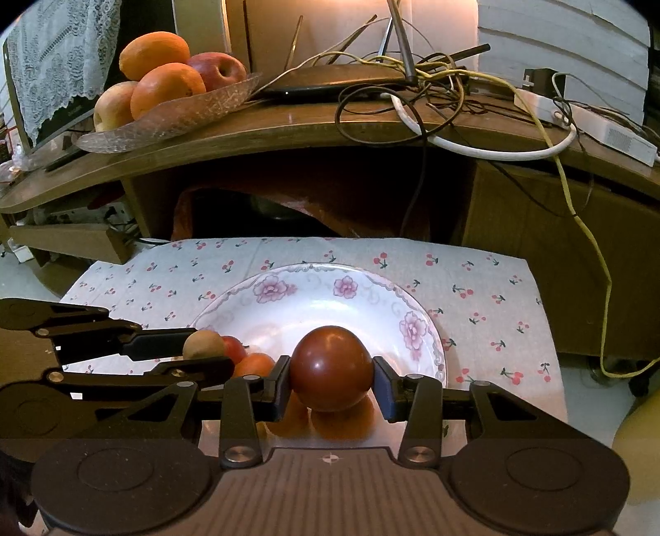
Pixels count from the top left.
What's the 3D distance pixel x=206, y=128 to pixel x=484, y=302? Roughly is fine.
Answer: 32 cm
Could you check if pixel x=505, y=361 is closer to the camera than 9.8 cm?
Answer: nope
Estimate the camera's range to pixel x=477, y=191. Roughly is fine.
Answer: 24 cm
